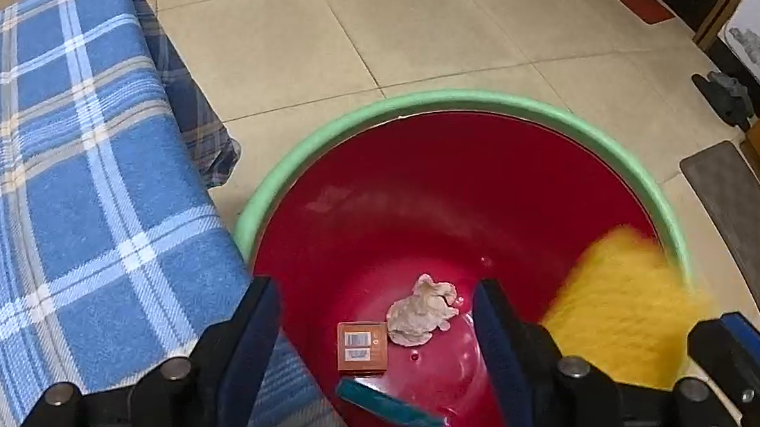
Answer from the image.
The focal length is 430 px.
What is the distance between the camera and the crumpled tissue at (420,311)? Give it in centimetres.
38.8 centimetres.
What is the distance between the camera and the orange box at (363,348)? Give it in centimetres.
34.6 centimetres.
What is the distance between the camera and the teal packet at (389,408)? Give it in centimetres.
32.1 centimetres.
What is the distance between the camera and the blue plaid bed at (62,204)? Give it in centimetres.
14.2 centimetres.
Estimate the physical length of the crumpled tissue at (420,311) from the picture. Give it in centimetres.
7.9 centimetres.
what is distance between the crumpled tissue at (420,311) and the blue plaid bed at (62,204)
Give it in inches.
12.6 inches.
